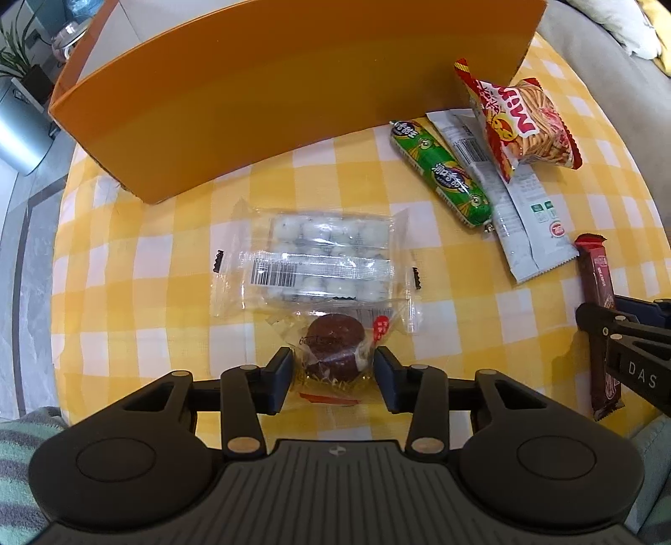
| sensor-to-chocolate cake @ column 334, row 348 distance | 14.0 centimetres |
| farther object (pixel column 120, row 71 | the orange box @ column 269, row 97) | the orange box @ column 269, row 97 |
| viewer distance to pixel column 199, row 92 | 12.4 centimetres |
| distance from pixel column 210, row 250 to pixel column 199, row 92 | 9.5 centimetres |
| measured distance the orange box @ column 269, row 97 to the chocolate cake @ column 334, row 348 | 13.4 centimetres |
